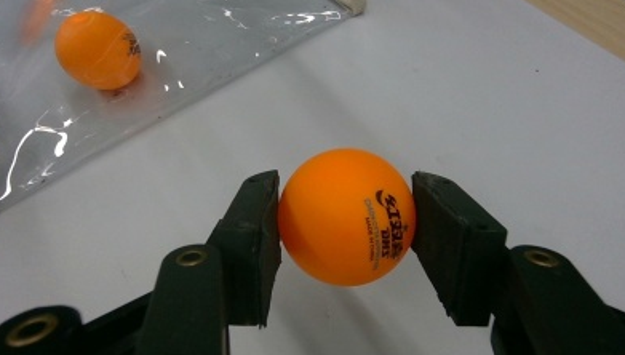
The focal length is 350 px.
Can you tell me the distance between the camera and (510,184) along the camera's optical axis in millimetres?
170

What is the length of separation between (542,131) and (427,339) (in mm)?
129

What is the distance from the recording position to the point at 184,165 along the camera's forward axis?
179mm

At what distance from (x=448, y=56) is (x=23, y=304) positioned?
25.3cm

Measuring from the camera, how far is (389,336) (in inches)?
5.44

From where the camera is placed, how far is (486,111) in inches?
7.61

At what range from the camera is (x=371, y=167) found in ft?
0.26

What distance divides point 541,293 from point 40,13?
31.8 cm

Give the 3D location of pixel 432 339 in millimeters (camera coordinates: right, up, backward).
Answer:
(48, -65, -137)

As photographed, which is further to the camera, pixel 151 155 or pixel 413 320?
pixel 151 155

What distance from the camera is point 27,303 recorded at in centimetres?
14.7

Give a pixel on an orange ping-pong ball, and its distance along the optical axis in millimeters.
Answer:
[347, 216], 74 millimeters

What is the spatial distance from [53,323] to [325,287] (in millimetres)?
107

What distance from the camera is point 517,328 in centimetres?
6.2

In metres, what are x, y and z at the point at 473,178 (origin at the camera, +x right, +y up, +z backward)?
(0.081, 0.000, -0.173)

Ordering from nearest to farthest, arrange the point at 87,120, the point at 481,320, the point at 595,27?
1. the point at 481,320
2. the point at 87,120
3. the point at 595,27

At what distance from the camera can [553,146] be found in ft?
0.59
